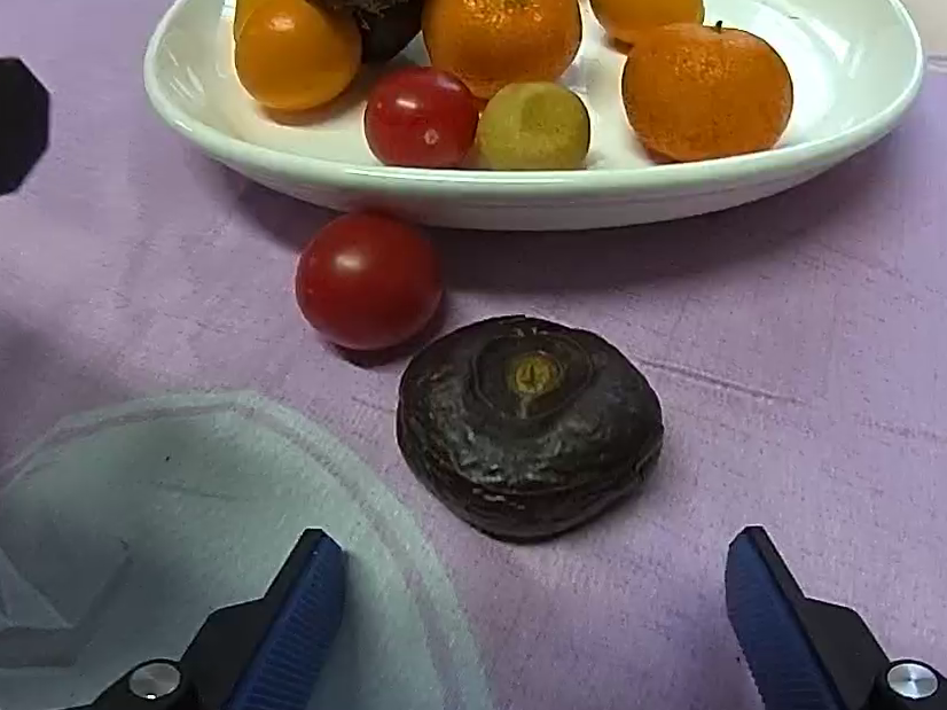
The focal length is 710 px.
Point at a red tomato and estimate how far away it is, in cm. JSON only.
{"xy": [370, 285], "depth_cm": 13.5}
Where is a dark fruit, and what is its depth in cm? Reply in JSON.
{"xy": [530, 424], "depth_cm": 11.8}
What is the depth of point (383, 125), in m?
0.160
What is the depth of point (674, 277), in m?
0.164
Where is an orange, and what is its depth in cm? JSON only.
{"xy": [505, 20], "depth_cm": 17.1}
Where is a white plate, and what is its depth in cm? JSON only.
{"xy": [848, 40], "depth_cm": 21.1}
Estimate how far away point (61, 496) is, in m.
0.130
